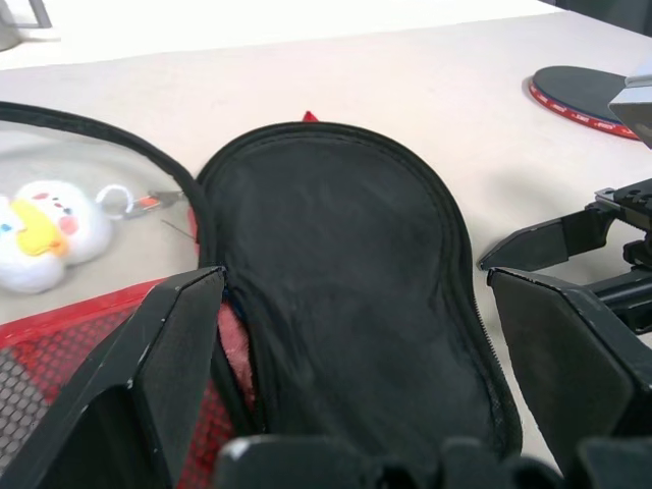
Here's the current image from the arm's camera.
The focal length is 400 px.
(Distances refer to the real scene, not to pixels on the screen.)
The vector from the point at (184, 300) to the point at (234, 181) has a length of 8.2 in.
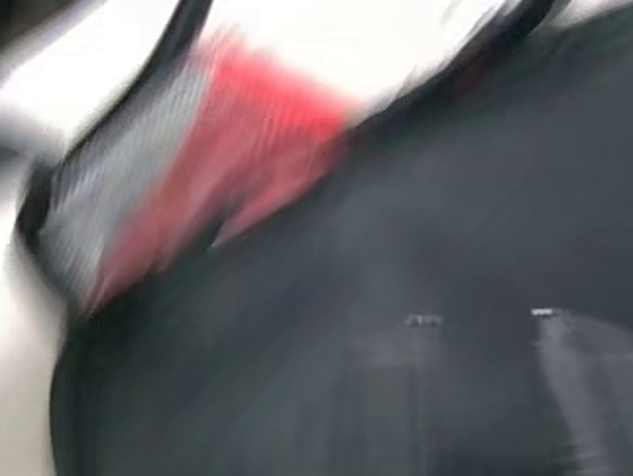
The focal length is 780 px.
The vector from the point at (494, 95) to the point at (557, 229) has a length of 2.6 in.
